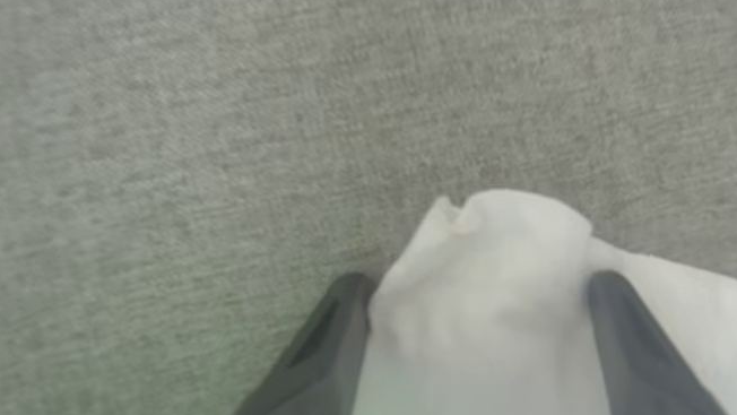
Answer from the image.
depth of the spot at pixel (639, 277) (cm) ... 10
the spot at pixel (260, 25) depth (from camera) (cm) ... 10
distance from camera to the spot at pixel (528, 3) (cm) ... 10
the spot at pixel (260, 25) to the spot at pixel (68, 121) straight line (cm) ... 4
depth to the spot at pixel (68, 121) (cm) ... 11
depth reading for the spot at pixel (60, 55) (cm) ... 11
